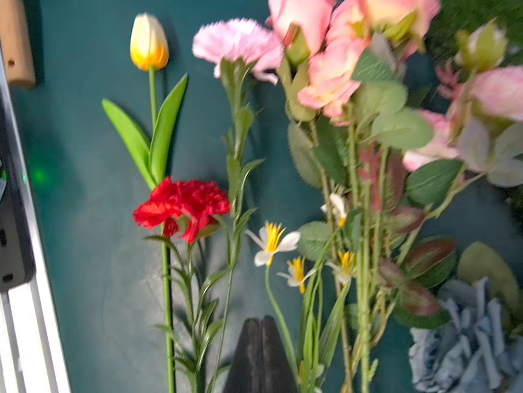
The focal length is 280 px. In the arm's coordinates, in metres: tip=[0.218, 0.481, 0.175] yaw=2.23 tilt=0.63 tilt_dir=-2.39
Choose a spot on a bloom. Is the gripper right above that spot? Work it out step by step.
Bloom: pixel (237, 39)
Where the gripper would land: (265, 274)
Offset right in the picture ≈ -0.019 m
Offset up in the picture ≈ 0.168 m
Picture right, in the arm's axes = (cos(yaw), sin(yaw)) = (cos(2.23), sin(2.23)) = (-0.612, 0.790)
Picture up, in the arm's axes = (-sin(yaw), cos(yaw)) = (-0.790, -0.612)
Move = offset right × picture right + offset up × picture up = -0.019 × (-0.612, 0.790) + 0.168 × (-0.790, -0.612) = (-0.121, -0.118) m
Target = tip + move = (0.218, 0.481) + (-0.121, -0.118) = (0.097, 0.363) m
Distance to move = √((-0.121)² + (-0.118)²) = 0.169 m
Lined up (within 0.02 m)? 0.169 ≥ 0.02, so no
